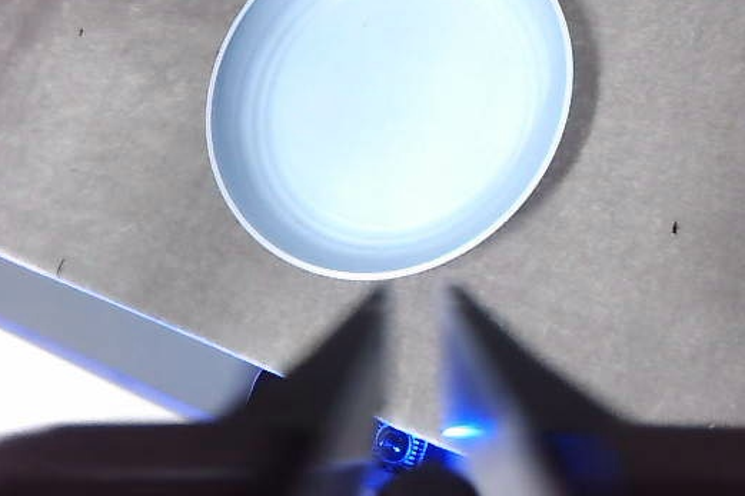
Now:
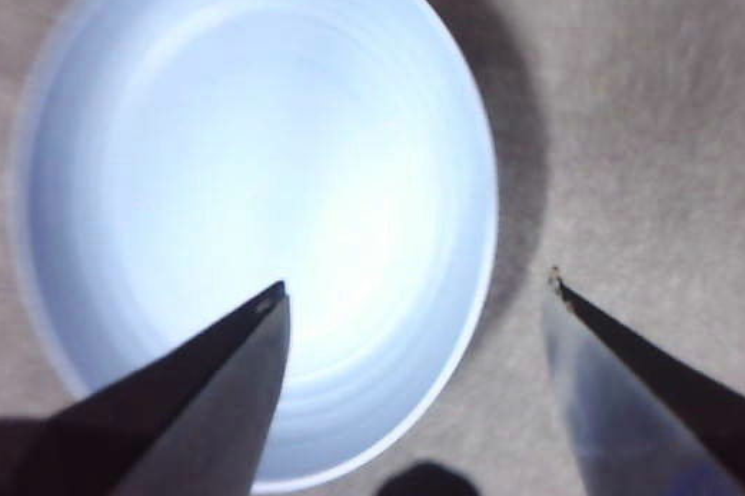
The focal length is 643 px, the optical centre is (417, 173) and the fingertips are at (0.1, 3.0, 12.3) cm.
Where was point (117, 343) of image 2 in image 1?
[262, 193]
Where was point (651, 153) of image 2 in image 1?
[668, 79]
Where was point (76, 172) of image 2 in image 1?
[253, 79]
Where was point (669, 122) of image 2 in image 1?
[681, 60]
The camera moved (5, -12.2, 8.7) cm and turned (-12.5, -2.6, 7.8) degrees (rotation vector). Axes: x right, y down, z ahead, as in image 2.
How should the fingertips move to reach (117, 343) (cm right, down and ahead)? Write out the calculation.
Same point in image 1: (262, 193)
Lens distortion: small
With the camera's turn undone = (262, 193) rotated by (12.5, 2.6, -7.8) degrees = (285, 71)
Parallax in y = 71 - 343 = -272 px
Pixels from centre = 71 - 173 = -102 px
Depth = (focal length · move down - pixels from centre · move ahead) / parallax = (643 · (-12.2) - (-102) · 8.7) / (-272) = (-7844.6 - (-887.4)) / (-272) = -6957.2 / (-272) = 25.6 cm
Right of the camera ≈ -11.8 cm
Down from the camera ≈ 6.7 cm
Offset = (right, down, depth) - fingertips = (-11.8, 6.7, 25.6) - (0.1, 3.0, 12.3) = (-11.9, 3.7, 13.3) cm
Between the fingers? no
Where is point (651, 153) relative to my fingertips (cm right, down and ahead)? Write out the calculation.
Same point in image 1: (668, 79)
Lens distortion: small
With the camera's turn undone = (668, 79) rotated by (12.5, 2.6, -7.8) degrees = (694, -114)
Parallax in y = -114 - 153 = -267 px
Pixels from centre = -114 - 173 = -287 px
Depth = (focal length · move down - pixels from centre · move ahead) / parallax = (643 · (-12.2) - (-287) · 8.7) / (-267) = (-7844.6 - (-2496.9)) / (-267) = -5347.7 / (-267) = 20.0 cm
Right of the camera = (x - centre x) · depth / focal length = (651 - 417) · 20.0 / 643 = 7.3 cm
Down from the camera = (y - centre y) · depth / focal length = (153 - 173) · 20.0 / 643 = -0.6 cm
Offset = (right, down, depth) - fingertips = (7.3, -0.6, 20.0) - (0.1, 3.0, 12.3) = (7.2, -3.6, 7.7) cm
Between the fingers? no
